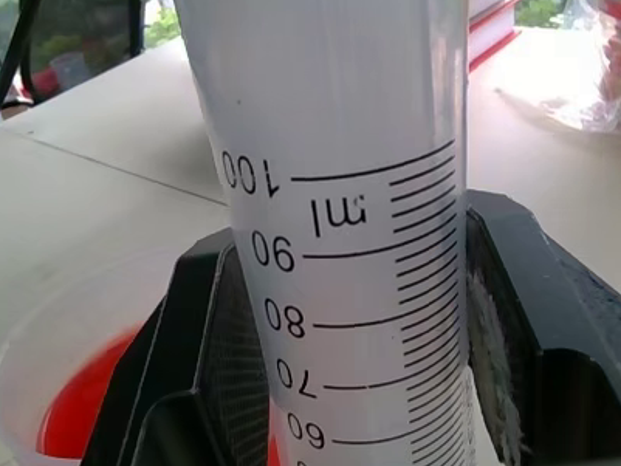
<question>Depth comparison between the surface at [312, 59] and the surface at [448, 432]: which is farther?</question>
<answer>the surface at [448, 432]</answer>
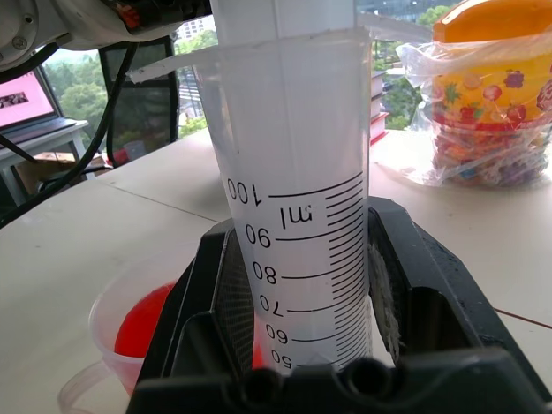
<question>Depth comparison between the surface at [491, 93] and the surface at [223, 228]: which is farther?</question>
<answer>the surface at [491, 93]</answer>
